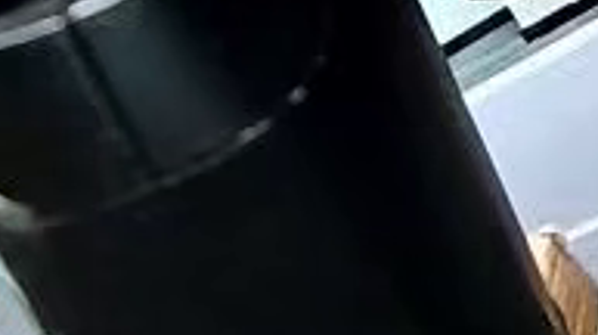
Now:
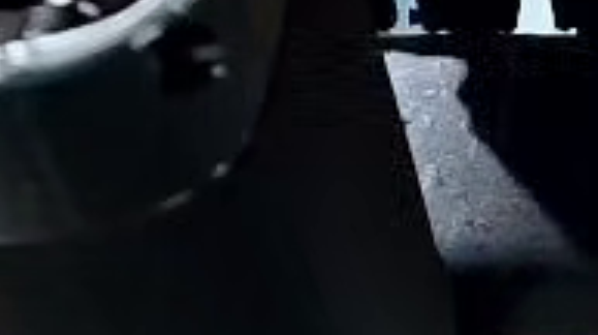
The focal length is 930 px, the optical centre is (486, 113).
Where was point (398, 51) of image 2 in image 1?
moved
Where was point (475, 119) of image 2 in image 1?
moved
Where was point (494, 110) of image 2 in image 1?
moved
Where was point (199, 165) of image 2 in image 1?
on the gripper
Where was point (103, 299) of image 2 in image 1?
on the gripper
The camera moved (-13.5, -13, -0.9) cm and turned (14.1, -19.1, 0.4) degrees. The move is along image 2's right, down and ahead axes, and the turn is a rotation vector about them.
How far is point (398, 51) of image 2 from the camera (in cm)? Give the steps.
In image 1: it moved, so can't triangulate
Depth by eye ~ 11.7 cm
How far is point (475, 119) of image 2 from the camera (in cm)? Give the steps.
In image 1: it moved, so can't triangulate
Depth by eye ~ 11.0 cm
